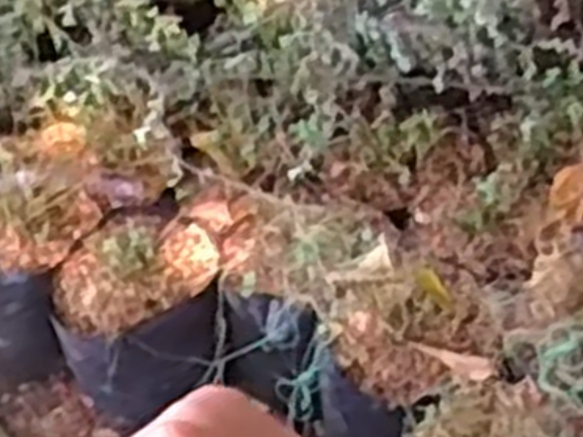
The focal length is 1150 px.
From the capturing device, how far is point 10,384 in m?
1.12

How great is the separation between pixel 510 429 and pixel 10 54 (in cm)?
65.3

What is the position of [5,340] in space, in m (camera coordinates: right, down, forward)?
(-0.272, 0.116, 1.094)

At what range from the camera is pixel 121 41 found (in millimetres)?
1149

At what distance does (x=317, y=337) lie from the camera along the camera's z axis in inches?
37.09

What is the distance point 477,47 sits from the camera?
1105mm

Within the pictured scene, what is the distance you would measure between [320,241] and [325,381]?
124 mm

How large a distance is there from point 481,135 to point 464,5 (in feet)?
0.43

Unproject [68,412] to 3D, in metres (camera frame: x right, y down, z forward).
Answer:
(-0.214, 0.186, 1.106)

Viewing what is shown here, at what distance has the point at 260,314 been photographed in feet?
3.32

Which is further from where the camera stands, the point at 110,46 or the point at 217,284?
the point at 110,46

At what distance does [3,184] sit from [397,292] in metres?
0.38

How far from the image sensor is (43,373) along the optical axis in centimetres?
111.5

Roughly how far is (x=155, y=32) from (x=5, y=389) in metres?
0.38

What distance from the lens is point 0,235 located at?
3.439 ft

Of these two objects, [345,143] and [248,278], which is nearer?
[248,278]

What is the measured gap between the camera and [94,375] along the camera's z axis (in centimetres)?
103.4

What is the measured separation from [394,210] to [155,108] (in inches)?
9.57

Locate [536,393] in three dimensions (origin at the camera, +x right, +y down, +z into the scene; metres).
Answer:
(0.181, 0.129, 0.862)

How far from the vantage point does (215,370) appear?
105.9 centimetres
